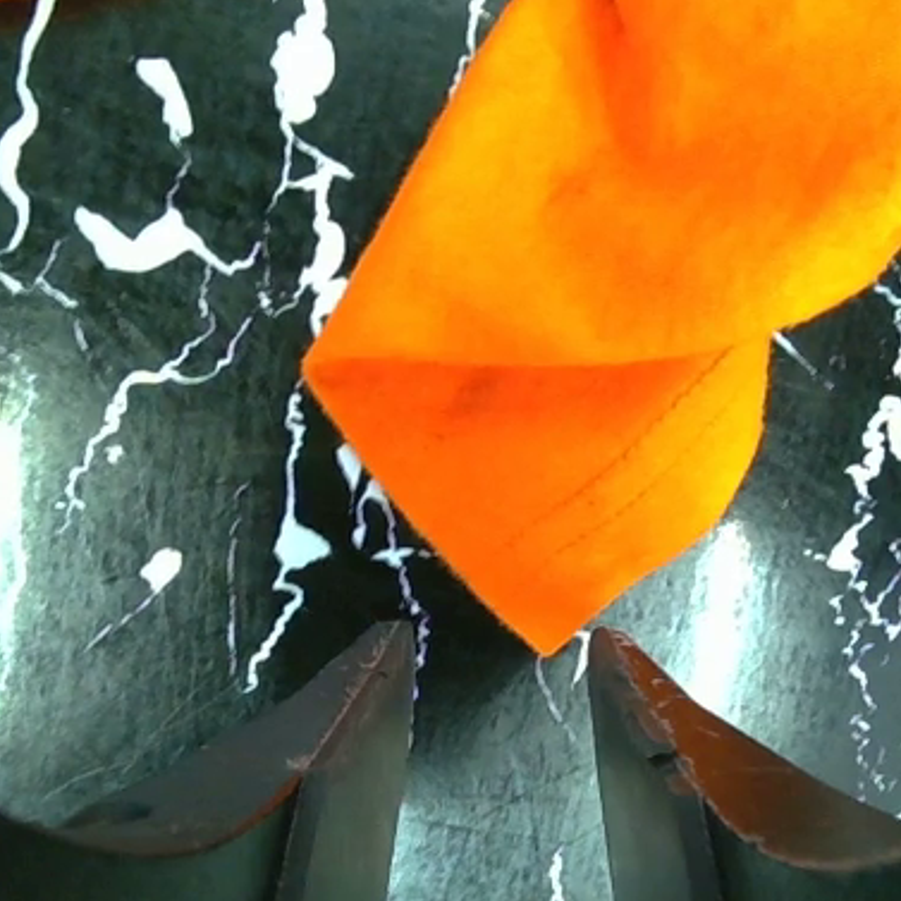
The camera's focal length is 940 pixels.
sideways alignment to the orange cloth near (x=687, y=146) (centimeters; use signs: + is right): +2.6
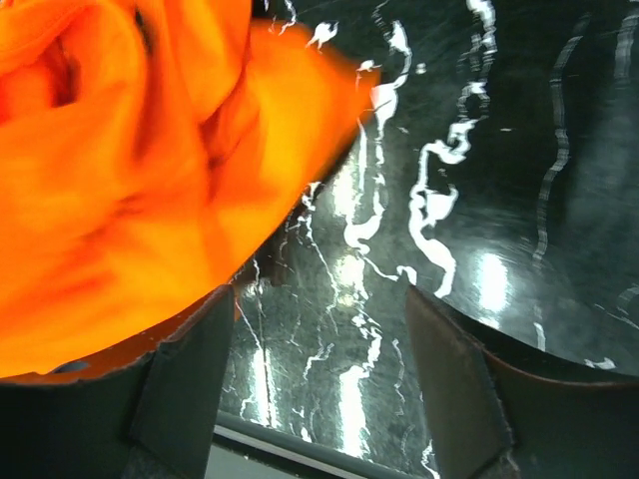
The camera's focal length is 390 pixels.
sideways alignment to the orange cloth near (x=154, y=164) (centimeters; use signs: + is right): -8.4
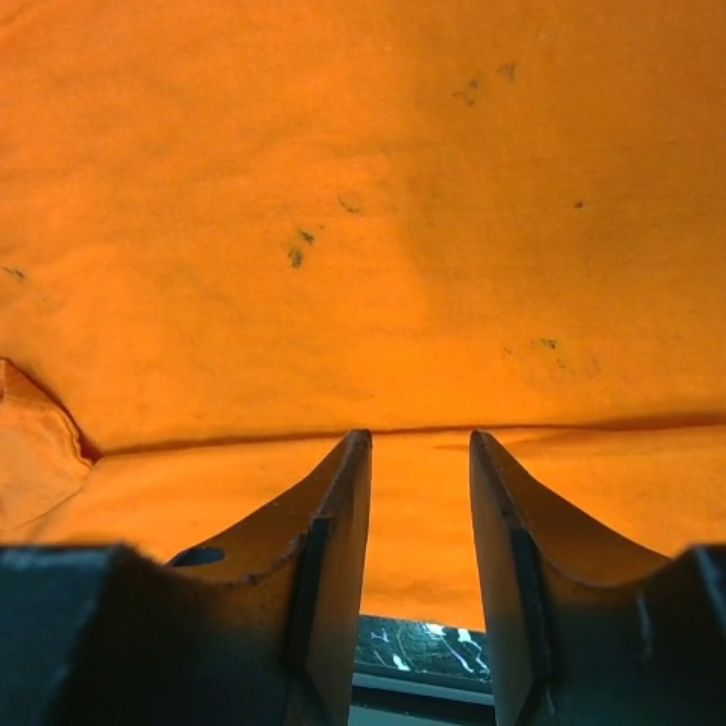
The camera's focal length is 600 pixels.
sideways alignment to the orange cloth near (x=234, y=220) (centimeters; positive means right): -6.5
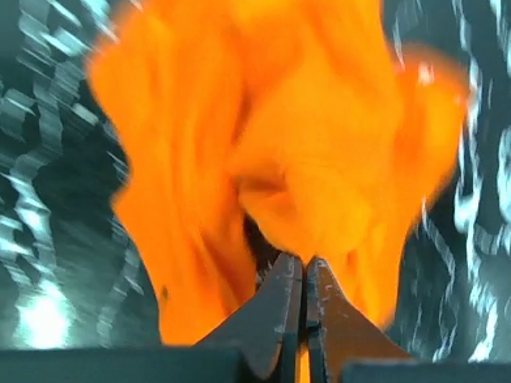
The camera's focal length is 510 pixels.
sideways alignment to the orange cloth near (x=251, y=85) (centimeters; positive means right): -3.9
